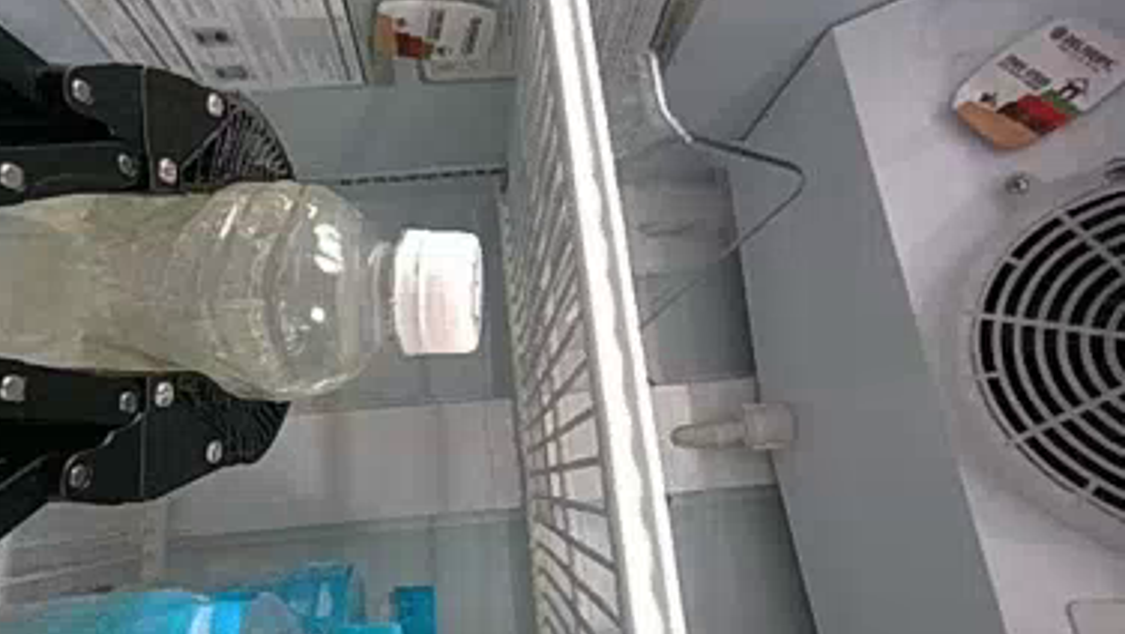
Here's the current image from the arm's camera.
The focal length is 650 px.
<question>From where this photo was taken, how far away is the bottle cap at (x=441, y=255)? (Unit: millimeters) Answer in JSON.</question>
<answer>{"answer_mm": 143}</answer>
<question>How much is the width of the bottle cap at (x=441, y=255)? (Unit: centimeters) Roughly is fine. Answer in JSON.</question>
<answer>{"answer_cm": 2}</answer>
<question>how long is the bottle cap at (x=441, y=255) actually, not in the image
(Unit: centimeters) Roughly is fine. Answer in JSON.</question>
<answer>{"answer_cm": 3}</answer>
